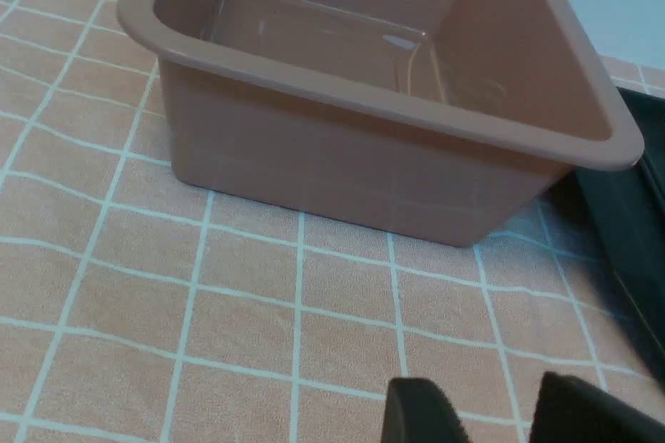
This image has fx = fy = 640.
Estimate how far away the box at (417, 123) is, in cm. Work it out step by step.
Real size ~ 20.8 cm
Opposite edges: (168, 123), (634, 123)
Size in the image = 634 - 168 = 466 px
Depth = focal length * real size / size in the image = 640 * 20.8 / 466 = 28.6 cm
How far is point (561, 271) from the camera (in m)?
0.351
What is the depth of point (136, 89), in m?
0.376
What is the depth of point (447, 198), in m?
0.297
